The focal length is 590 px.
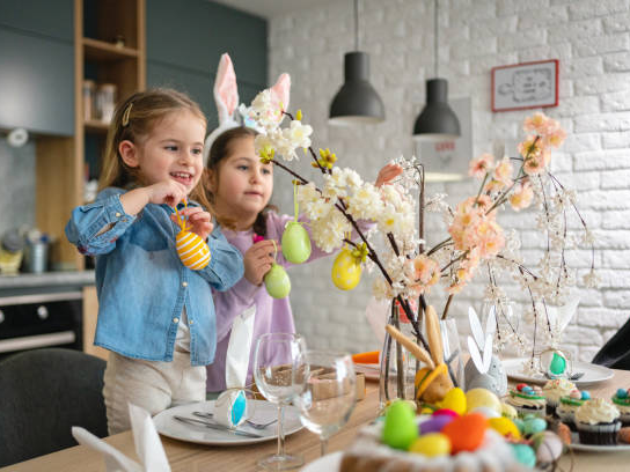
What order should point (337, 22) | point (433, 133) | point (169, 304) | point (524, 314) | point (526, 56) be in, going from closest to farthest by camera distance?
point (524, 314) < point (169, 304) < point (433, 133) < point (526, 56) < point (337, 22)

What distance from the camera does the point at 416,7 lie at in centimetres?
365

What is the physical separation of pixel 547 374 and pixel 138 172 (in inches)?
41.3

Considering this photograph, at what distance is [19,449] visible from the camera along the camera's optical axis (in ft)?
3.40

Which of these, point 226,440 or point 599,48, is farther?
point 599,48

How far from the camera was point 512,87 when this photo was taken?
330 cm

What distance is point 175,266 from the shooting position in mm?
1346

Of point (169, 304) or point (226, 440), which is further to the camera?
point (169, 304)

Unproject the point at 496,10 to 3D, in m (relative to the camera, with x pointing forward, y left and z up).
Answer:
(3.36, -1.03, 1.27)

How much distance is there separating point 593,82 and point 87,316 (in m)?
2.88

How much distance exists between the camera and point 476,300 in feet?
11.1

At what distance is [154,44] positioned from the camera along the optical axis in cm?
360

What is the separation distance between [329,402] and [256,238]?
1114 mm

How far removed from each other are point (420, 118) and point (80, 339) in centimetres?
204

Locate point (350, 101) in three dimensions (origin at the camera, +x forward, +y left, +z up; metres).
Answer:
(2.57, -0.15, 0.59)

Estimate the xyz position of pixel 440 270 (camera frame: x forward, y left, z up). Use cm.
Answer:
(91, -19, -5)

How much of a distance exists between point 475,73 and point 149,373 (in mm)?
2793

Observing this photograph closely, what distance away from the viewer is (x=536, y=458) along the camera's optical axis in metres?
0.64

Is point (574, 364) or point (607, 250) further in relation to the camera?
point (607, 250)

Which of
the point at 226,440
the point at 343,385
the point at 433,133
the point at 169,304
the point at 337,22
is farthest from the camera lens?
the point at 337,22

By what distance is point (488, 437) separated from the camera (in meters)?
0.50

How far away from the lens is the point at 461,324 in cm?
339

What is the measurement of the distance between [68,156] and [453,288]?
9.45ft
